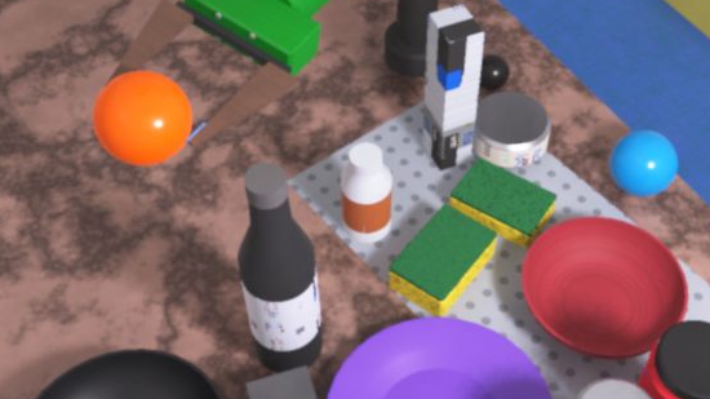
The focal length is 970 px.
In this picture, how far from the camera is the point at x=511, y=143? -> 978 millimetres
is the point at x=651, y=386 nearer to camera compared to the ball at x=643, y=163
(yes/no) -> yes
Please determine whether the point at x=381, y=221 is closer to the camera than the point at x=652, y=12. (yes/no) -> yes
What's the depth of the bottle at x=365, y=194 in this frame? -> 892 millimetres
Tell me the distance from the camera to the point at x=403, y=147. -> 1024 millimetres
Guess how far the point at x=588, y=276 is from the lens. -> 912 millimetres
